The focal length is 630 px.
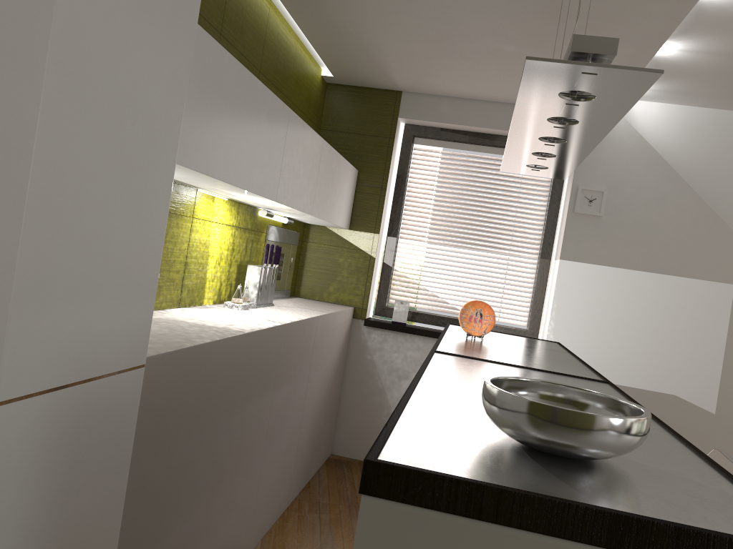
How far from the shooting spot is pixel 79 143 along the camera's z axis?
4.16ft

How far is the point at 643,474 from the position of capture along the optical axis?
1139 mm

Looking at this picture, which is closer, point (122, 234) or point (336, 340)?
point (122, 234)

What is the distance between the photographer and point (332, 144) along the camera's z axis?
4.62 metres

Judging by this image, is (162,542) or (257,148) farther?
(257,148)

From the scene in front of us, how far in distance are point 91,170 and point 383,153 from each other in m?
3.38

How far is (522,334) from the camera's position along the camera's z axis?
454cm

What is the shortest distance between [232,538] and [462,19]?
2603mm

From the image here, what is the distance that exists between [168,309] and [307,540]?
1376 mm

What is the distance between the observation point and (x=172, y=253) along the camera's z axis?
107 inches

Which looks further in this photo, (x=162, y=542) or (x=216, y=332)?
(x=216, y=332)

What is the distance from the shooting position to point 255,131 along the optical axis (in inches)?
99.4

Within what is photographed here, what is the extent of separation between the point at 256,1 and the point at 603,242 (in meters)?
2.62

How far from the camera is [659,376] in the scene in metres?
4.14

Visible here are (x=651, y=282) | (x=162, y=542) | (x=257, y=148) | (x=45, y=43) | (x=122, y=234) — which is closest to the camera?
(x=45, y=43)

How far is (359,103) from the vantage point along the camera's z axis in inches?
181

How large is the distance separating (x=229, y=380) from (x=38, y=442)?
3.43ft

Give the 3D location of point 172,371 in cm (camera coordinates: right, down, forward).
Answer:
(-57, 28, 185)

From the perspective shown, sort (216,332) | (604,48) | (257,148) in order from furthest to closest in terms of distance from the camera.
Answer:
1. (257,148)
2. (216,332)
3. (604,48)

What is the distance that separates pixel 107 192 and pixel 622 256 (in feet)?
11.8

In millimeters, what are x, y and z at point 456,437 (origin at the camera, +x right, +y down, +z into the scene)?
(168, 305, 1184)

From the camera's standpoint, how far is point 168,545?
2023mm

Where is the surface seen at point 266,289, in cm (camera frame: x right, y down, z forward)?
(-56, 8, 356)
